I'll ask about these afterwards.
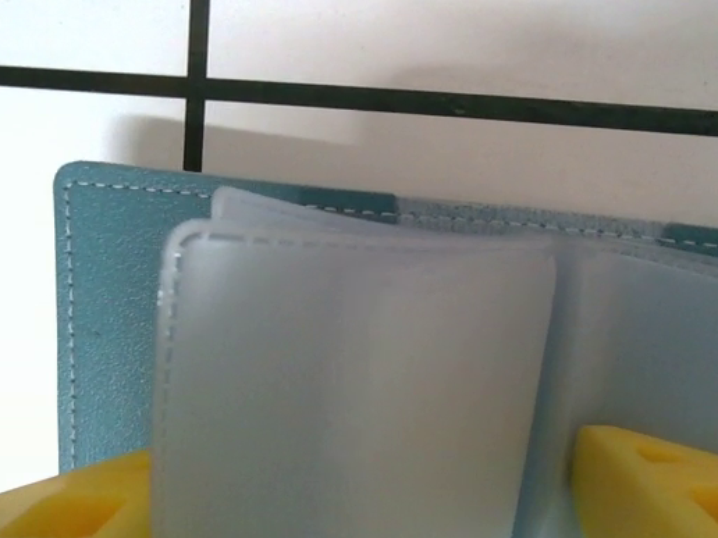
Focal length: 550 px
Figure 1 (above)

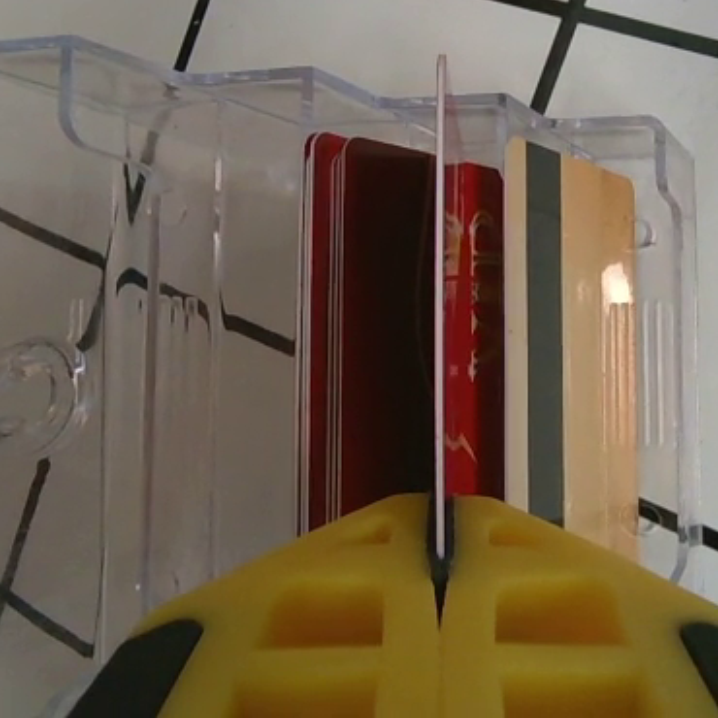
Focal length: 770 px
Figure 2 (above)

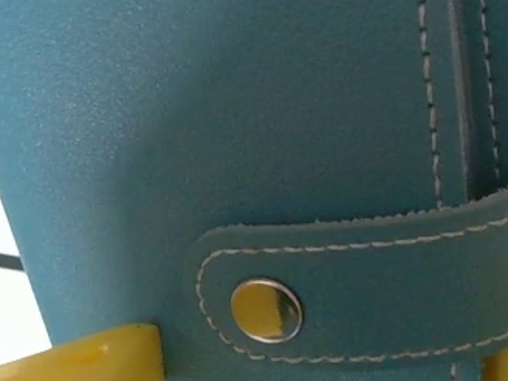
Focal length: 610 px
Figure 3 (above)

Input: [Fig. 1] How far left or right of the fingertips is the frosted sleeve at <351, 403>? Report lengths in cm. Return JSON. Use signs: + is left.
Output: {"left_cm": 0.7}
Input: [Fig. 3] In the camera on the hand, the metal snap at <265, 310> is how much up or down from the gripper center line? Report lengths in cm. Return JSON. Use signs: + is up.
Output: {"up_cm": 2.0}
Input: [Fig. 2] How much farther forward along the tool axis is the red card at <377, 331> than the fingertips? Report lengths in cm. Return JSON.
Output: {"value_cm": 3.1}
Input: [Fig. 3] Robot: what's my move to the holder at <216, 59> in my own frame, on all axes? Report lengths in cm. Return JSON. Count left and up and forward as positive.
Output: {"left_cm": 1.3, "up_cm": 4.8, "forward_cm": -0.1}
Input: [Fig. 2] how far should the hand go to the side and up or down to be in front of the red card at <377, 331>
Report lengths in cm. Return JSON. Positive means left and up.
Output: {"left_cm": 1.0, "up_cm": 1.0}
